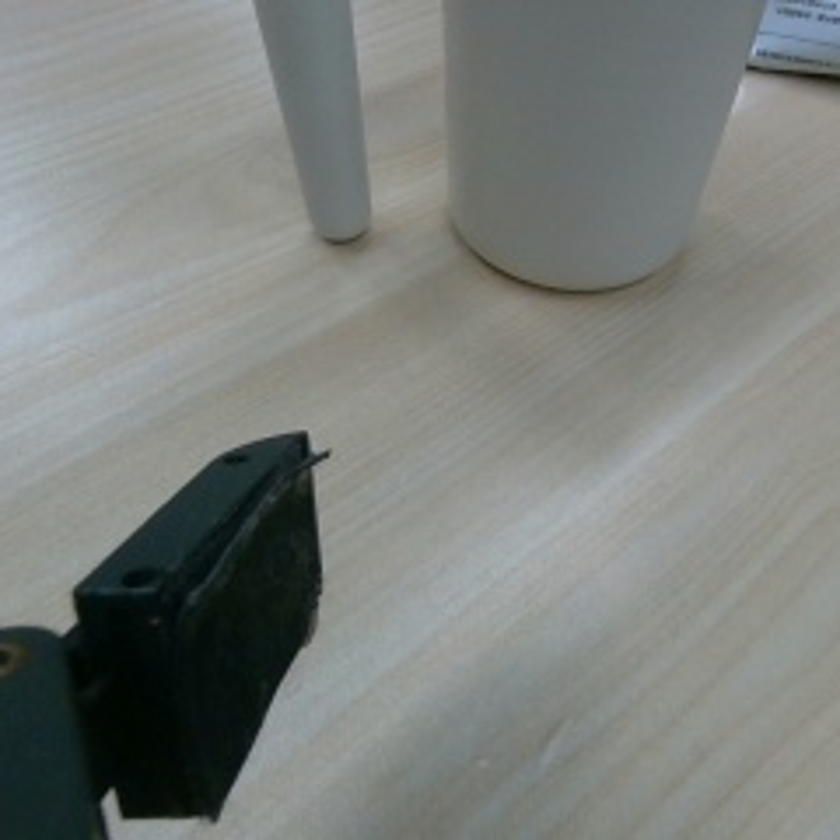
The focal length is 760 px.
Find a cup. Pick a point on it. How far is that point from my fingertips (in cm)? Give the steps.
Where the fingertips would meet: at (600, 470), depth ~ 11.4 cm
Cup: at (593, 82), depth ~ 15.7 cm
Forward = object depth - fingertip depth = 15.7 - 11.4 = 4.3 cm
Right of the fingertips ~ 0.2 cm
Down from the fingertips ~ -7.8 cm
Total distance = sqrt(forward**2 + right**2 + down**2) = sqrt(4.3**2 + 0.2**2 + (-7.8)**2) = 8.9 cm
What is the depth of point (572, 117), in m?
0.165
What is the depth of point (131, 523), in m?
0.154
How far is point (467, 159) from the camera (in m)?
0.190
